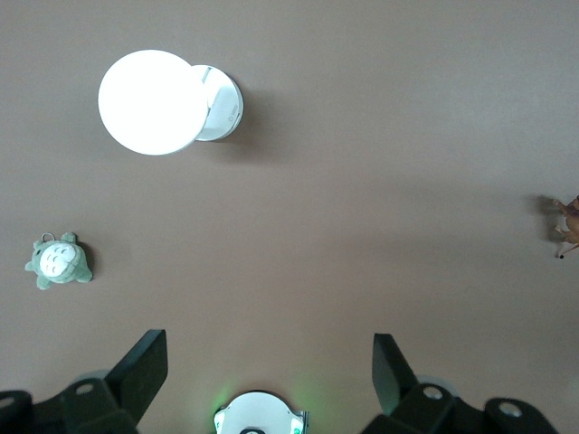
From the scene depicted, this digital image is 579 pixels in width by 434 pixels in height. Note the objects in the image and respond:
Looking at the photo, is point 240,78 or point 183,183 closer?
point 240,78

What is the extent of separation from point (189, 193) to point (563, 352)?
77.5cm

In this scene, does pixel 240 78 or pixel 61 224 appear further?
pixel 61 224

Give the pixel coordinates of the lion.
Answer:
[571,226]

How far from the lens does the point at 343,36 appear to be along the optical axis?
562 millimetres

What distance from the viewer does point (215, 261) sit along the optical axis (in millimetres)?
663

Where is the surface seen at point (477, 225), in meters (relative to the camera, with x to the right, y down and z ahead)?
(0.331, 0.008, 0.625)

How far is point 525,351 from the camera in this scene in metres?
0.678

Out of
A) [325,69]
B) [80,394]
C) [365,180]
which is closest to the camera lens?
[80,394]

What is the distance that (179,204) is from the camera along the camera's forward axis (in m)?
0.640

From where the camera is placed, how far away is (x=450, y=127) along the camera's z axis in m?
0.587

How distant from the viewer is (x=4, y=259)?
681mm

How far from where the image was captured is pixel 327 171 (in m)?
0.614

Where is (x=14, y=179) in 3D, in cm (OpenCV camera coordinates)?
(-51.4, -7.7, 64.2)

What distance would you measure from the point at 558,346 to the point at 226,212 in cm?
68.6

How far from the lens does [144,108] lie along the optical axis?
38.0 centimetres

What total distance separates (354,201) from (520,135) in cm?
29.8

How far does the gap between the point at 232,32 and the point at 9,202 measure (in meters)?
0.520
